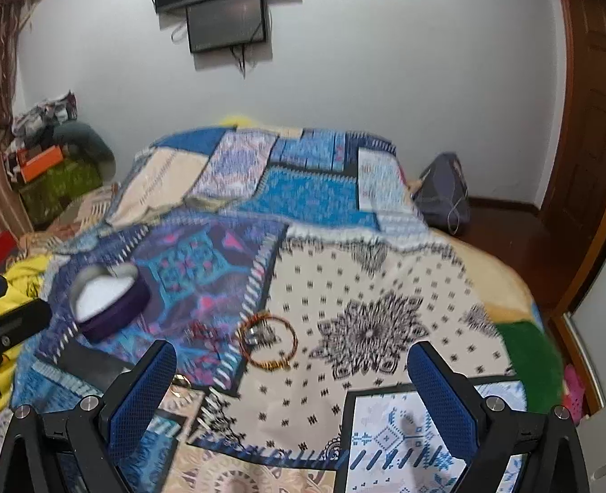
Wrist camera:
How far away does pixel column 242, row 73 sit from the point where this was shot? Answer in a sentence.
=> Pixel column 242, row 73 has a depth from the camera of 4 ft.
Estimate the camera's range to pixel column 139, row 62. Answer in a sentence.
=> Pixel column 139, row 62 appears at a camera distance of 4 ft.
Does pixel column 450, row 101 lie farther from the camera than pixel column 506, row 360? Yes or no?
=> yes
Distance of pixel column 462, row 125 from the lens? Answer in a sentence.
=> Along the camera's viewing axis, pixel column 462, row 125 is 4 ft out.
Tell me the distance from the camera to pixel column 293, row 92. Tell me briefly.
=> The depth at pixel column 293, row 92 is 4 ft.
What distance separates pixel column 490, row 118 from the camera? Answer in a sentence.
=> From the lens, pixel column 490, row 118 is about 4 ft away.
